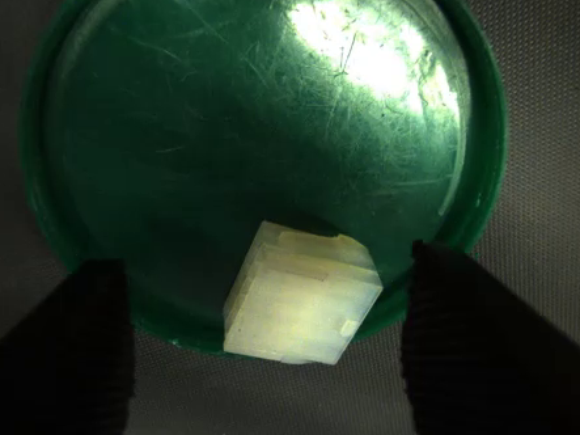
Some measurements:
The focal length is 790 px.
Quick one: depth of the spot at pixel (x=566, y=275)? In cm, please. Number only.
16.8
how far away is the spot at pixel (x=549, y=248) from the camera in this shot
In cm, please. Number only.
16.4
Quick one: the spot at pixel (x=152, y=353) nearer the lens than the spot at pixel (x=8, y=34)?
no
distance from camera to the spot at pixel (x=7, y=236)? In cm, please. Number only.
15.7
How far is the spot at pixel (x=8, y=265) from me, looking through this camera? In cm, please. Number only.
16.0
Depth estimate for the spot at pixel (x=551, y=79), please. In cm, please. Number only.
14.8
